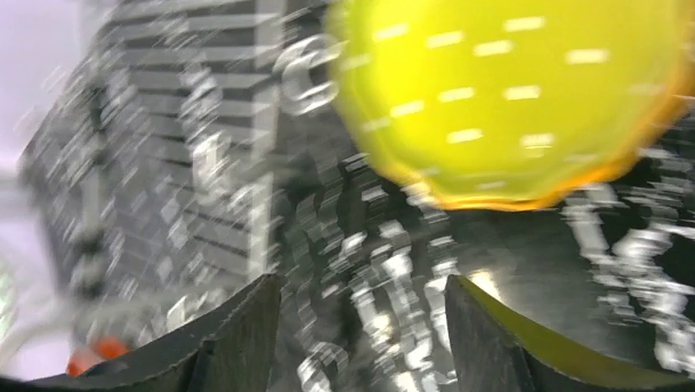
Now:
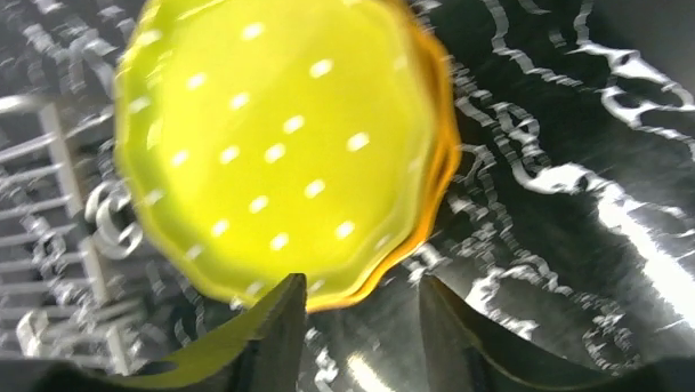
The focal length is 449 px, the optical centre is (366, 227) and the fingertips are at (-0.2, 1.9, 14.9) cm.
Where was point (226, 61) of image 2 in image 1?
out of view
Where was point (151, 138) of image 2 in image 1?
[375, 4]
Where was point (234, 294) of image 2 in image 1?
[406, 172]
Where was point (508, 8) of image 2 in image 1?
out of view
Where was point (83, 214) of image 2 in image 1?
[272, 66]
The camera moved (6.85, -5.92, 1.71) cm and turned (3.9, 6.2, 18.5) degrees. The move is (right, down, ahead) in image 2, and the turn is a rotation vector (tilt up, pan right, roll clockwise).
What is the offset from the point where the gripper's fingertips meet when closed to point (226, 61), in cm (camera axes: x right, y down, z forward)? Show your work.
Match in image 1: out of view, so can't triangulate
Estimated depth: about 25.7 cm
Right of the camera = (x - centre x) * depth / focal length = (226 - 366) * 25.7 / 449 = -8.0 cm
Down from the camera = (y - centre y) * depth / focal length = (61 - 227) * 25.7 / 449 = -9.5 cm
From the fingertips = (right, down, depth) - fingertips = (-8.0, -9.5, 25.7) - (-0.2, 1.9, 14.9) = (-7.8, -11.4, 10.8) cm
Would the fingertips close on that exact spot? no
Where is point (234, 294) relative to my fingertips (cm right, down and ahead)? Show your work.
Match in image 1: (406, 172)
Lens distortion: small
Corrected for the turn = (406, 172) rotated by (-3.9, -6.2, -18.5) degrees = (344, 200)
Parallax in x = 344 - 234 = 110 px
Pixels from centre = 344 - 366 = -22 px
Depth = (focal length * move right - pixels from centre * move ahead) / parallax = (449 * 6.85 - (-22) * 1.71) / 110 = (3075.65 - (-37.62)) / 110 = 3113.27 / 110 = 28.3 cm
Right of the camera = (x - centre x) * depth / focal length = (234 - 366) * 28.3 / 449 = -8.3 cm
Down from the camera = (y - centre y) * depth / focal length = (294 - 227) * 28.3 / 449 = 4.2 cm
From the fingertips = (right, down, depth) - fingertips = (-8.3, 4.2, 28.3) - (-0.2, 1.9, 14.9) = (-8.1, 2.3, 13.4) cm
Would the fingertips close on that exact spot? no
